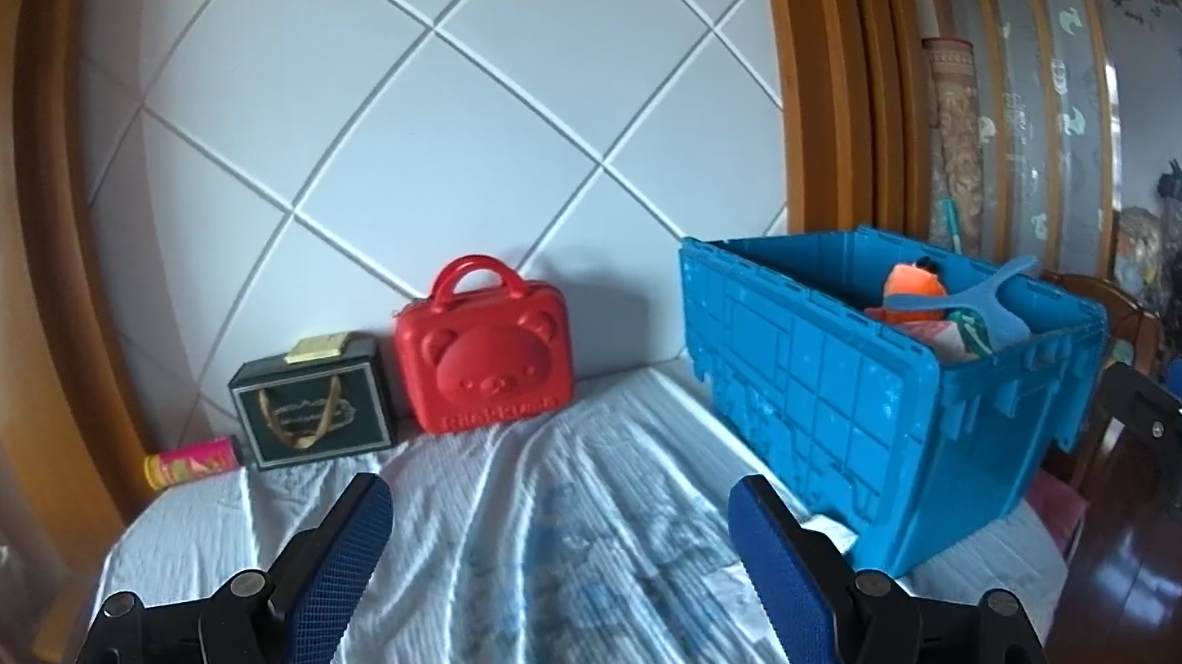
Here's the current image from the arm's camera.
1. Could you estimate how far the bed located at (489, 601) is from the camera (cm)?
Roughly 50.3 centimetres.
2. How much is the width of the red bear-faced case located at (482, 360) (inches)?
Roughly 11.2 inches.
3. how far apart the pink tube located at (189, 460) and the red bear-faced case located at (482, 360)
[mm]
Roughly 589 millimetres.
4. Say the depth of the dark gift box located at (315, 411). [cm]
Roughly 76.5 centimetres.
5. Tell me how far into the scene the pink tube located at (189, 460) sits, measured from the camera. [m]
Roughly 0.716 metres.
